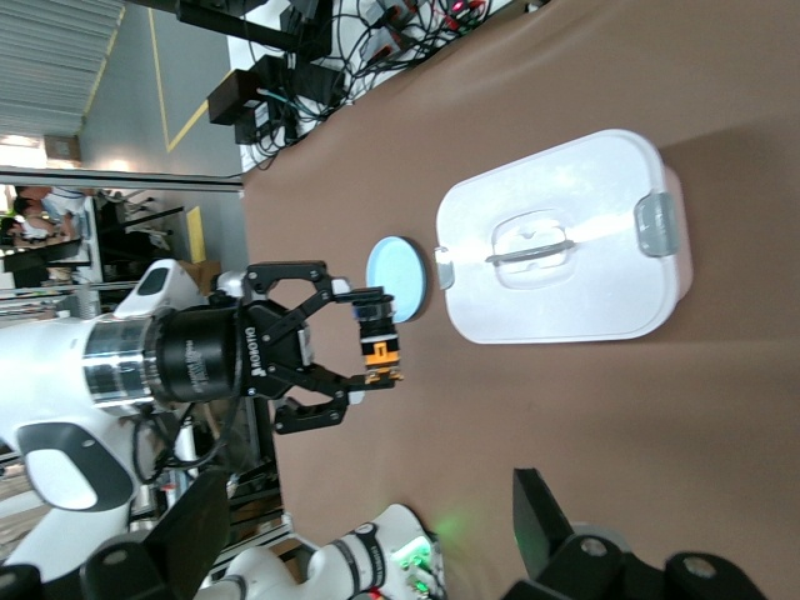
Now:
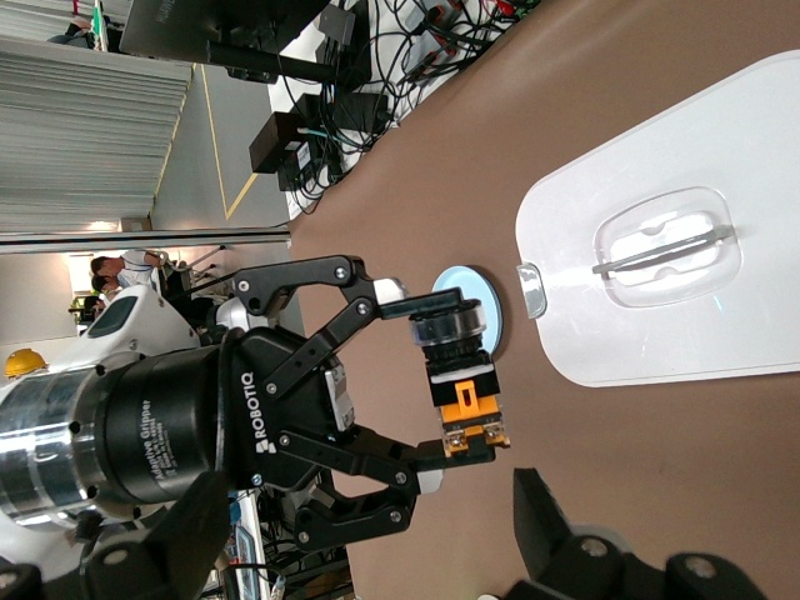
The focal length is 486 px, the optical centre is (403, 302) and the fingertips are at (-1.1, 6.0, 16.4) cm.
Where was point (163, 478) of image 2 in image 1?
[198, 386]
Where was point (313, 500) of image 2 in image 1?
[285, 405]
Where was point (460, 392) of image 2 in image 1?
[377, 348]
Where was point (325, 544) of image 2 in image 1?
[291, 430]
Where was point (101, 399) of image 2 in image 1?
[158, 337]
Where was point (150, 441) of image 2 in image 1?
[192, 364]
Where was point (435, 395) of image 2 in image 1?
[363, 349]
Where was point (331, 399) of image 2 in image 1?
[301, 347]
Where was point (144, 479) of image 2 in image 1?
[186, 386]
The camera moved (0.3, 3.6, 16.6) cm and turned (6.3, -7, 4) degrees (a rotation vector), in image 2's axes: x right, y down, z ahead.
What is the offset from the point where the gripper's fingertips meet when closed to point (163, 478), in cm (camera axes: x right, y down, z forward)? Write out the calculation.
In image 1: (198, 386)
Lens distortion: small
Without the rotation = (198, 386) rotated by (-6.3, 7, -4) degrees = (268, 450)
Shift in x = 268 - 163 = 105 px
Pixels from centre = 268 - 403 = -135 px
Depth = (focal length * move right - pixels from centre * move ahead) / shift = (486 * 0.3 - (-135) * 16.6) / 105 = (145.8 - (-2241)) / 105 = 2386.8 / 105 = 22.7 cm
Right of the camera = (x - centre x) * depth / focal length = (163 - 403) * 22.7 / 486 = -11.2 cm
Down from the camera = (y - centre y) * depth / focal length = (478 - 302) * 22.7 / 486 = 8.2 cm
Offset = (right, down, depth) - fingertips = (-11.2, 8.2, 22.7) - (-1.1, 6.0, 16.4) = (-10.1, 2.2, 6.3) cm
Between the fingers? no
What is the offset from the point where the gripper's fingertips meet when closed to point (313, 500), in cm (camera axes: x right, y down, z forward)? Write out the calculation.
In image 1: (285, 405)
Lens distortion: small
Without the rotation = (285, 405) rotated by (-6.3, 7, -4) degrees = (353, 466)
Shift in x = 353 - 313 = 40 px
Pixels from centre = 353 - 403 = -50 px
Depth = (focal length * move right - pixels from centre * move ahead) / shift = (486 * 0.3 - (-50) * 16.6) / 40 = (145.8 - (-830)) / 40 = 975.8 / 40 = 24.4 cm
Right of the camera = (x - centre x) * depth / focal length = (313 - 403) * 24.4 / 486 = -4.5 cm
Down from the camera = (y - centre y) * depth / focal length = (500 - 302) * 24.4 / 486 = 9.9 cm
Offset = (right, down, depth) - fingertips = (-4.5, 9.9, 24.4) - (-1.1, 6.0, 16.4) = (-3.4, 3.9, 8.0) cm
Between the fingers? no
